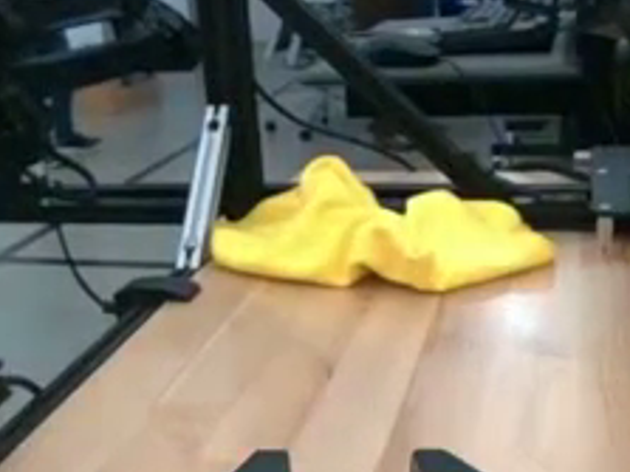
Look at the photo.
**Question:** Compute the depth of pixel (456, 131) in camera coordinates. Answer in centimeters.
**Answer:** 118.8

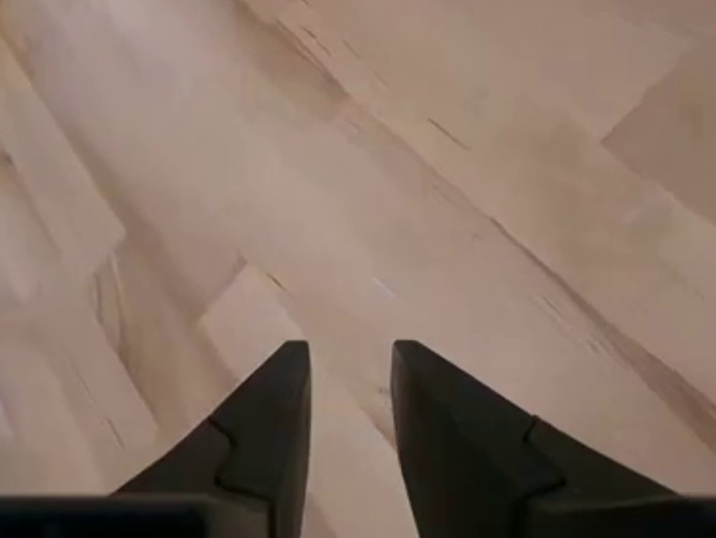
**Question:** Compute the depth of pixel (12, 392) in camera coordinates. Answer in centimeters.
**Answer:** 36.6

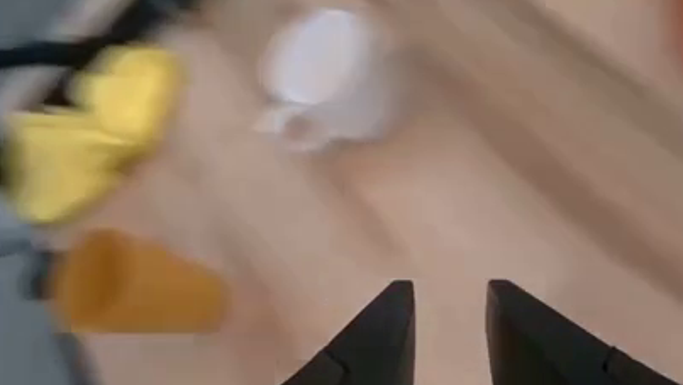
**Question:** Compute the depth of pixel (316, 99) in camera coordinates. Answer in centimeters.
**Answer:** 44.3

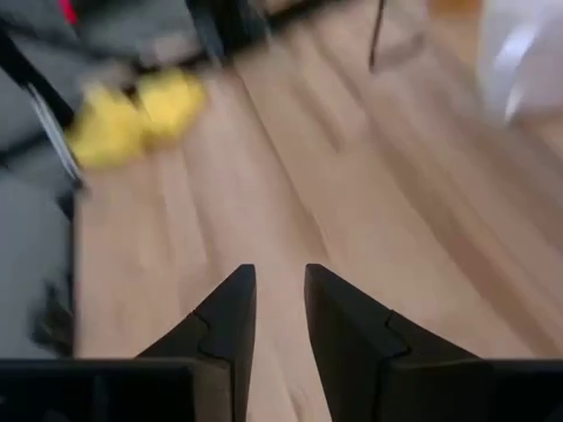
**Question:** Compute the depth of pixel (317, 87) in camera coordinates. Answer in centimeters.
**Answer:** 61.0

